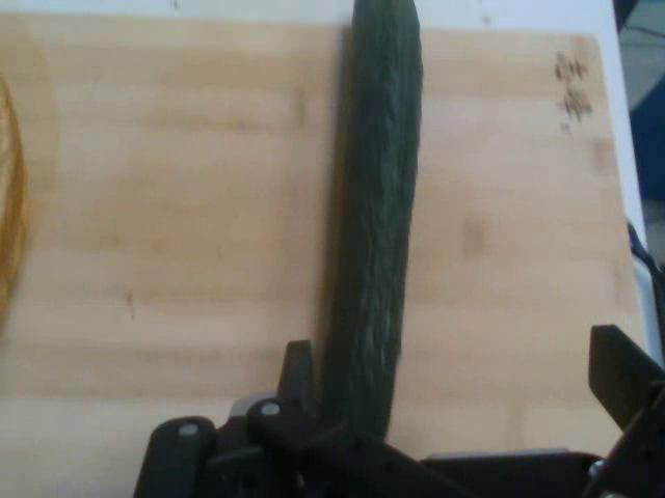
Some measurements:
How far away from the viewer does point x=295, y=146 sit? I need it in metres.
0.347 metres
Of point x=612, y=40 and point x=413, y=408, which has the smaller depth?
Point x=413, y=408
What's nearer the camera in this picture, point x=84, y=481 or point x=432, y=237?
Point x=84, y=481
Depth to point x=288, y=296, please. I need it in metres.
0.320 metres
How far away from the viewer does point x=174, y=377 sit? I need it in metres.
0.304 metres
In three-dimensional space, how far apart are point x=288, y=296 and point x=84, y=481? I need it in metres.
0.125 metres
